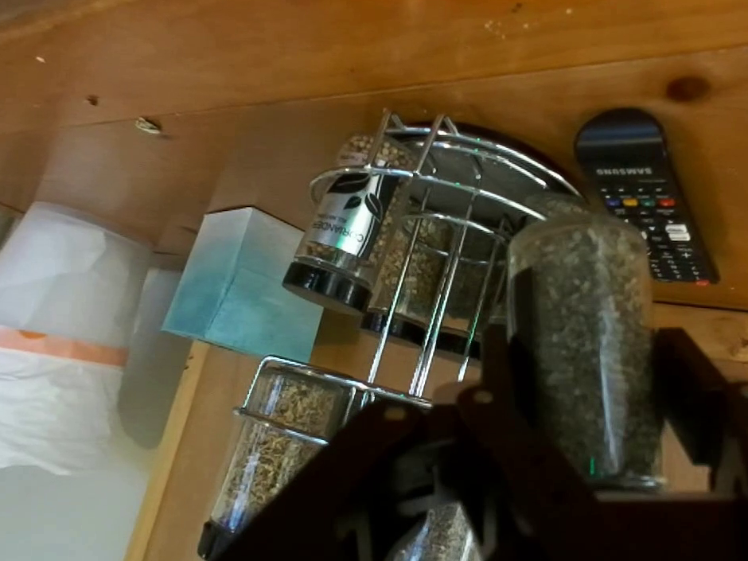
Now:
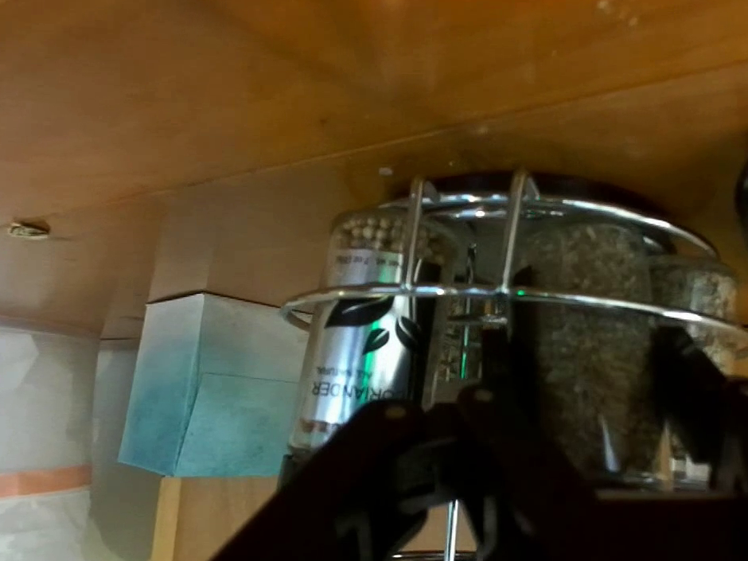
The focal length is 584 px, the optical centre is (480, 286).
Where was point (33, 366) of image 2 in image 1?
[101, 257]
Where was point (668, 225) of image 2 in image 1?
[550, 171]
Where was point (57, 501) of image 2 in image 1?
[98, 372]
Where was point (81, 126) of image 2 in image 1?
[215, 53]
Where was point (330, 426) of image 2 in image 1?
[322, 247]
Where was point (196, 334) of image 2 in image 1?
[241, 237]
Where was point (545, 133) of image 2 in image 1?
[474, 96]
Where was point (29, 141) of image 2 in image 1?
[181, 57]
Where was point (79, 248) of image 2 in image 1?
[175, 148]
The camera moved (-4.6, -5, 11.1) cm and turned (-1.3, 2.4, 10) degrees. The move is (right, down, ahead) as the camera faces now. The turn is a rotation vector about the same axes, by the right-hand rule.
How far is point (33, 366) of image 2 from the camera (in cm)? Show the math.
Same point in image 1: (101, 257)
Lens distortion: small
Without the rotation = (101, 257) rotated by (1.3, -2.4, -10) degrees = (65, 313)
Shift in y = 313 - 366 = -53 px
Pixels from centre = 313 - 286 = 27 px
Depth = (focal length · move down - pixels from centre · move ahead) / shift = (584 · (-5) - 27 · 11.1) / (-53) = (-2920 - 299.7) / (-53) = -3219.7 / (-53) = 60.7 cm
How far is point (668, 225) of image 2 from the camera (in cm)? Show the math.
Same point in image 1: (550, 171)
Lens distortion: small
Without the rotation = (550, 171) rotated by (1.3, -2.4, -10) degrees = (504, 149)
Shift in x = 504 - 668 = -164 px
Pixels from centre = 504 - 480 = 24 px
Depth = (focal length · move right - pixels from centre · move ahead) / shift = (584 · (-4.6) - 24 · 11.1) / (-164) = (-2686.4 - 266.4) / (-164) = -2952.8 / (-164) = 18.0 cm
